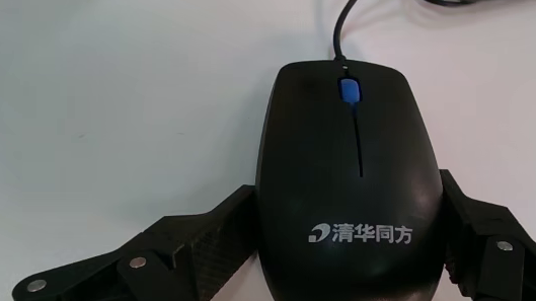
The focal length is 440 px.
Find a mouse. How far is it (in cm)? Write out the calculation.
Position in the image: (348, 169)
Opposite edges: (258, 211), (440, 205)
Apparent size = sqrt((440 - 258)^2 + (211 - 205)^2) = 182 px
Real size: about 5.2 cm
Depth = focal length * real size / apparent size = 440 * 5.2 / 182 = 12.6 cm
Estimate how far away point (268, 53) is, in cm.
18.2
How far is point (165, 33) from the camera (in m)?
0.178
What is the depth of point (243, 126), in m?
0.165
